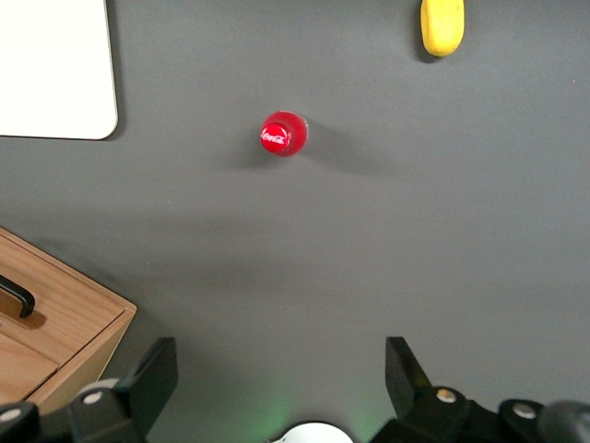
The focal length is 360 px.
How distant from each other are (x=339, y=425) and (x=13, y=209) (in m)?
0.66

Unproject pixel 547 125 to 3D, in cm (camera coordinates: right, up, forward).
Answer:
(34.0, 13.2, 48.3)

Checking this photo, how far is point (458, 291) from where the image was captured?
1.829 feet

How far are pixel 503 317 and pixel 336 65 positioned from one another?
46.7 centimetres

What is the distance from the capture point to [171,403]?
2.132 ft

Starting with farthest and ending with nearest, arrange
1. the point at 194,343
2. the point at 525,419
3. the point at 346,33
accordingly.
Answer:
the point at 194,343 > the point at 346,33 > the point at 525,419

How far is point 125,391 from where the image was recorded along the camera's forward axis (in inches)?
4.15

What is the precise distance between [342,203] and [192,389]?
0.43 metres

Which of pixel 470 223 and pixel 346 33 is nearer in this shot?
pixel 346 33

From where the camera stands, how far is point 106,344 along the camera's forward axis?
52.4 cm

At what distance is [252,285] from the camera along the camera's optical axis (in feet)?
1.88

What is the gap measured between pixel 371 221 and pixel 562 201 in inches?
10.86

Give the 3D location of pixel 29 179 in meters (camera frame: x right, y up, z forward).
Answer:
(-0.418, 0.066, 0.543)

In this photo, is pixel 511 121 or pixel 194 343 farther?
pixel 194 343

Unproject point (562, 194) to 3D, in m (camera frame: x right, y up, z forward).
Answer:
(0.380, 0.040, 0.508)

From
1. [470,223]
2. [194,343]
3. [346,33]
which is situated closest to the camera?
[346,33]

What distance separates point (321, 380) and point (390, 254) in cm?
25.9

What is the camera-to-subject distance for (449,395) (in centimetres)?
9.3

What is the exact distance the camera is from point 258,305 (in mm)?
583

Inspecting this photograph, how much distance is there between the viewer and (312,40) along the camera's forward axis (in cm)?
46.8

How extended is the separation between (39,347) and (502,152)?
2.176ft

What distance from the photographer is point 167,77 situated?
0.49 m
